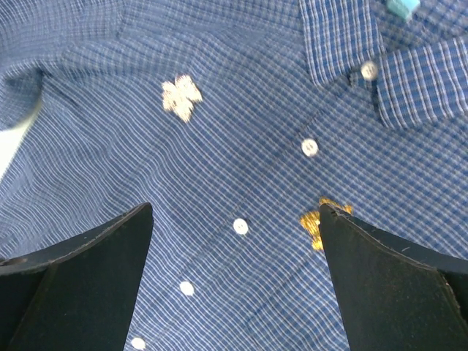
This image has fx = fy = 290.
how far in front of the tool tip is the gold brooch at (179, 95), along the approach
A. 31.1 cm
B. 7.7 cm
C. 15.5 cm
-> C.
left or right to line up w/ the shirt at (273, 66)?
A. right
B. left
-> A.
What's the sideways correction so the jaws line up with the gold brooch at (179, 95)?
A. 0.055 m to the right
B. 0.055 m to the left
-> B.
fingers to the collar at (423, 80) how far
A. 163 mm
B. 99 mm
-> A.
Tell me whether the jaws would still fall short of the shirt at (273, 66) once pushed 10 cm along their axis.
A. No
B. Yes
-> B.
